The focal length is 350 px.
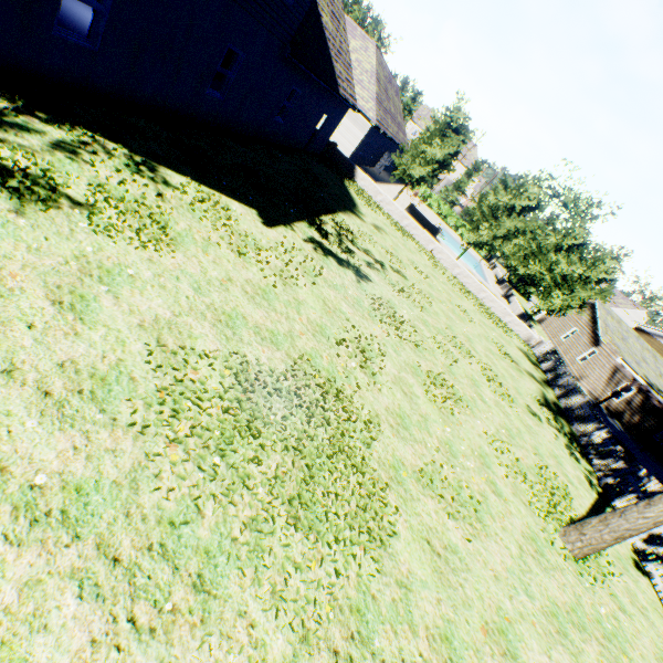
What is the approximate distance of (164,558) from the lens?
129 inches

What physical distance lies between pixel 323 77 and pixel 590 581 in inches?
796

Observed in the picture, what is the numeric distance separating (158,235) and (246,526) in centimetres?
519

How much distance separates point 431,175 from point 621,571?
2287 cm

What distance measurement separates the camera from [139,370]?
14.4 ft

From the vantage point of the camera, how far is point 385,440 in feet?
22.1

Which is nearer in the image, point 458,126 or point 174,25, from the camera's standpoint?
point 174,25

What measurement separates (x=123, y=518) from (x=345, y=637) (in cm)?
269

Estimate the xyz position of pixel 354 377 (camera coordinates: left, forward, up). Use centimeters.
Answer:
(-48, 754, -98)

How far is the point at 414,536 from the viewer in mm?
5541

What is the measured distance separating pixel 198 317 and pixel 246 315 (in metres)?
1.05

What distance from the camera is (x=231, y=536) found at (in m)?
3.78

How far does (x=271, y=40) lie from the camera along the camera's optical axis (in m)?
12.1

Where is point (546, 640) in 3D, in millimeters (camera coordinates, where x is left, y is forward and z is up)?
(-3562, 5879, -5120)

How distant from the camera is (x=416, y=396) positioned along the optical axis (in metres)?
8.82

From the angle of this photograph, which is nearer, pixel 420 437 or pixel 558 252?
pixel 420 437

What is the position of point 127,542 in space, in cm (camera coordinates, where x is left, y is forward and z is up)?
(185, 317, -191)

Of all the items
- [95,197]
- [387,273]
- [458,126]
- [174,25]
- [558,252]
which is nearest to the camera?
[95,197]

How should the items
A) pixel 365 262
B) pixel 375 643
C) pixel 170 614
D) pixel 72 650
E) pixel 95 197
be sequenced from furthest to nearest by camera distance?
pixel 365 262 → pixel 95 197 → pixel 375 643 → pixel 170 614 → pixel 72 650

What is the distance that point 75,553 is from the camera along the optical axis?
2.90 meters

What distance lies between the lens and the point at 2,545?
2665mm

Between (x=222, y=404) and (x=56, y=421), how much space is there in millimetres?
1812

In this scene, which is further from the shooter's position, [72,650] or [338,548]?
[338,548]
